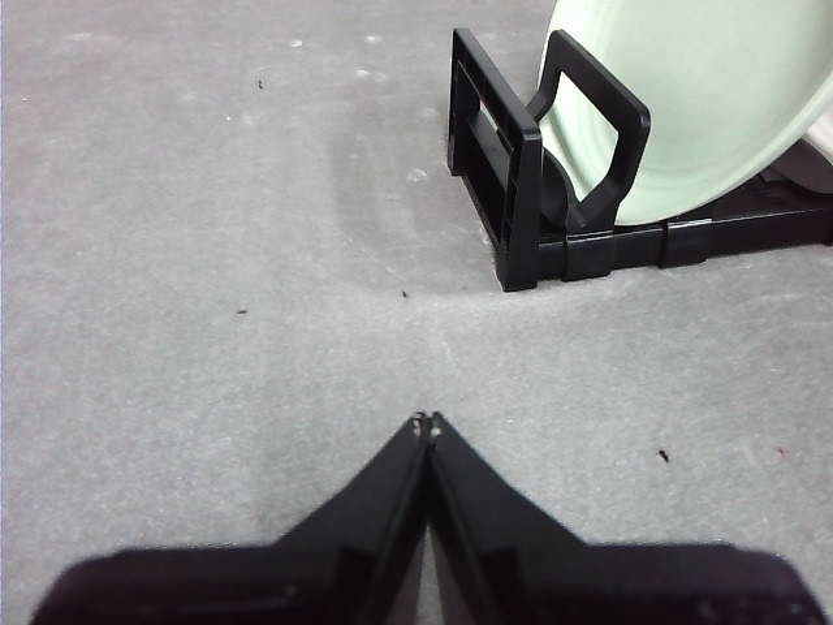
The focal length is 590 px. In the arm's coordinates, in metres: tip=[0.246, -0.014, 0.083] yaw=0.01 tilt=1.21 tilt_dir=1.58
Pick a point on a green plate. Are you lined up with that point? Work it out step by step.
Green plate: at (703, 93)
Going straight down, the gripper lands at: (431, 614)
Error right in the image ≈ 0.125 m
Error up in the image ≈ 0.193 m
Image right, in the arm's axes = (cos(yaw), sin(yaw)) = (cos(0.01), sin(0.01)) = (1.000, 0.010)
Image up, in the arm's axes = (-sin(yaw), cos(yaw)) = (-0.010, 1.000)
Move = error right · image right + error up · image up = 0.125 · (1.000, 0.010) + 0.193 · (-0.010, 1.000) = (0.123, 0.194) m
Target = tip + move = (0.246, -0.014) + (0.123, 0.194) = (0.369, 0.180) m
Length of the move = √(0.123² + 0.194²) = 0.230 m
Lined up (within 0.02 m)? 0.230 ≥ 0.02, so no
